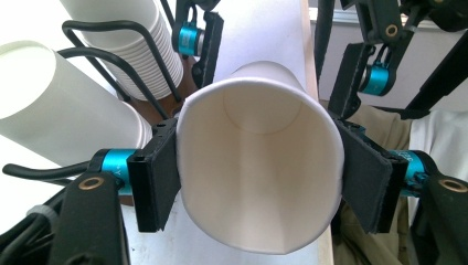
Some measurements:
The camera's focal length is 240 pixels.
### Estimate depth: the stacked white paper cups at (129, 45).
20.6cm

